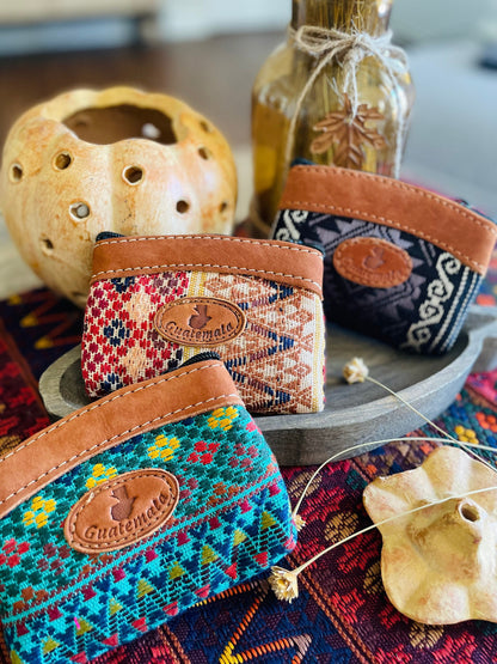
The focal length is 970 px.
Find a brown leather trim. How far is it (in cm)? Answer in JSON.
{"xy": [210, 259], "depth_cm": 49.5}
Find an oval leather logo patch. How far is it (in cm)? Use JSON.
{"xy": [122, 511], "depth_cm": 42.6}
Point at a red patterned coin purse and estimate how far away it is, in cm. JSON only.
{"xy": [208, 315], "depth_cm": 48.8}
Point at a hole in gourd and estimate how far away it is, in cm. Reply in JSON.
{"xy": [121, 125], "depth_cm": 59.6}
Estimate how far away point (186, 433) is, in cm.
44.1
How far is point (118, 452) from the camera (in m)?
0.438
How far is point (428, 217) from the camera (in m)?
0.531
